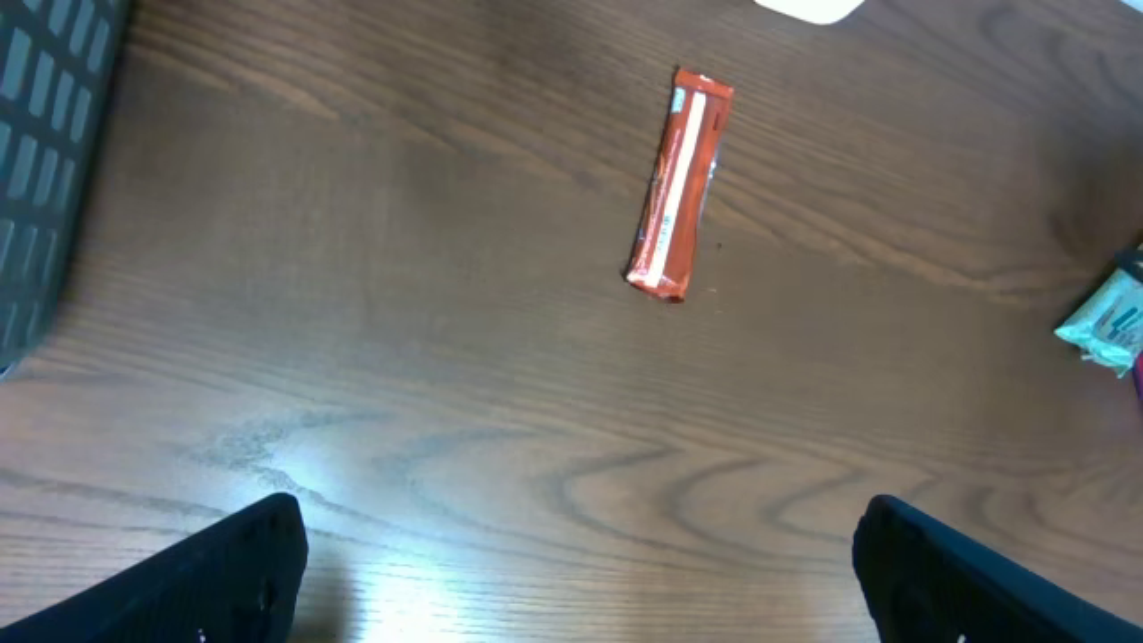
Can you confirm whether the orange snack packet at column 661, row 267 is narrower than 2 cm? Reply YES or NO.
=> NO
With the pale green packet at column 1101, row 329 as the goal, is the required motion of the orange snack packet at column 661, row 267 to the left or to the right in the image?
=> right
